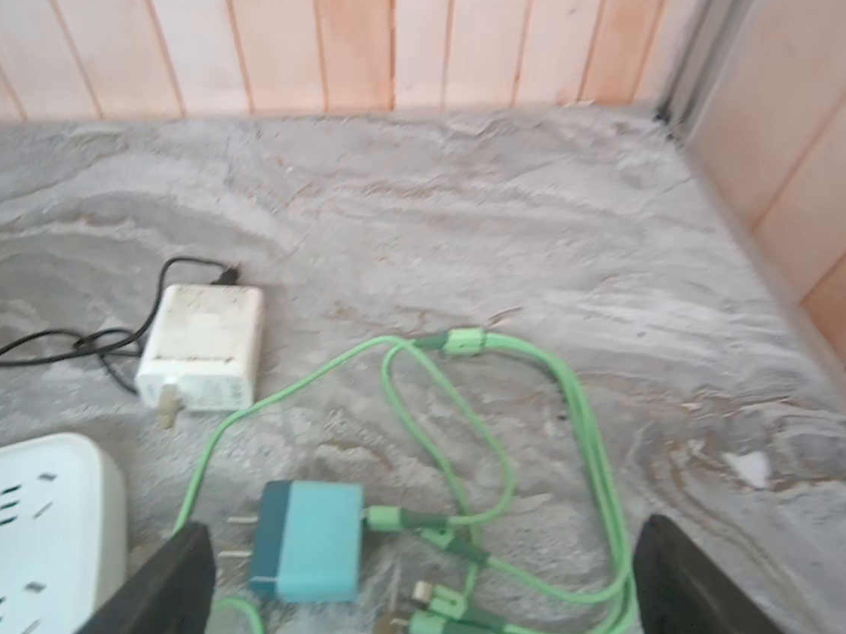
Edge to edge, the white plug at (201, 351) spans 55 millimetres.
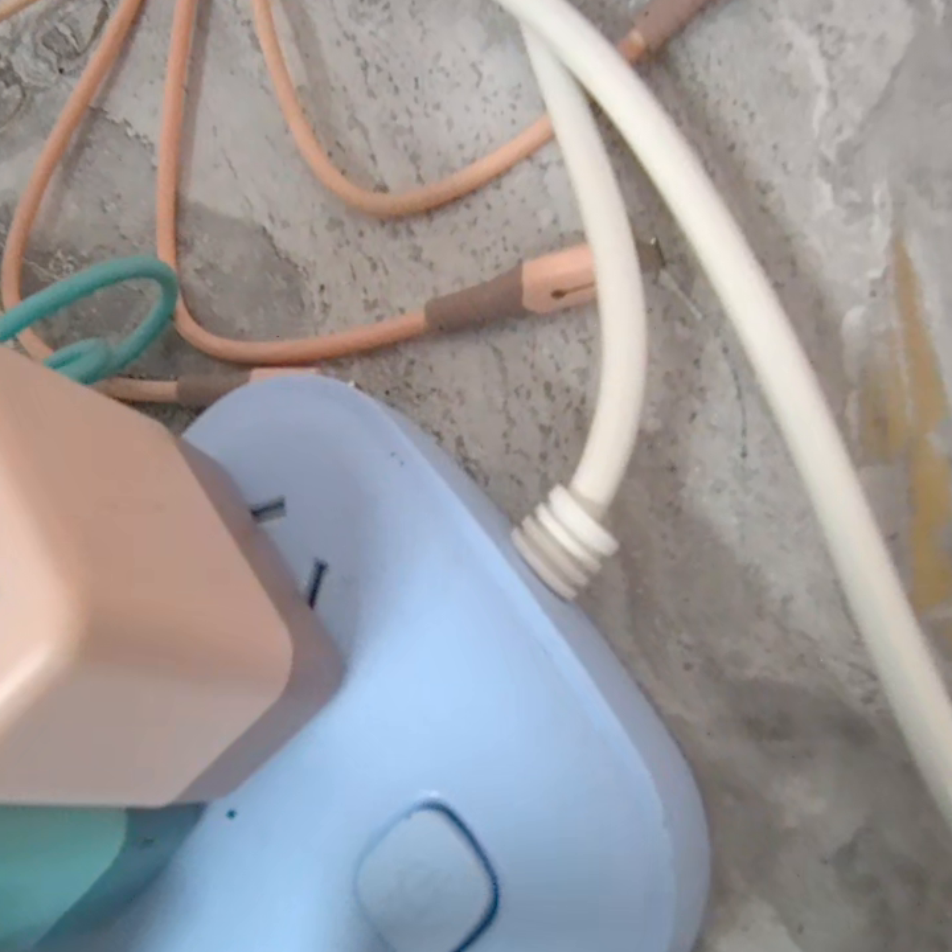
Edge to edge, the button spans 15 millimetres.
